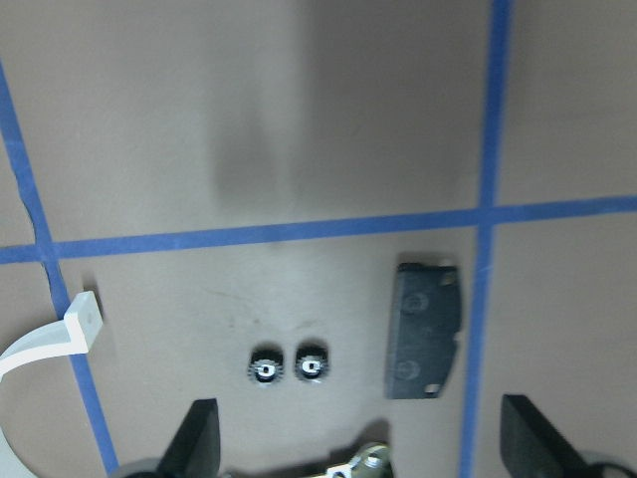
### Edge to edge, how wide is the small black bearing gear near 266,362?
Close to 21 mm.

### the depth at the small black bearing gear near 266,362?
The camera is 280 mm from the small black bearing gear near 266,362.

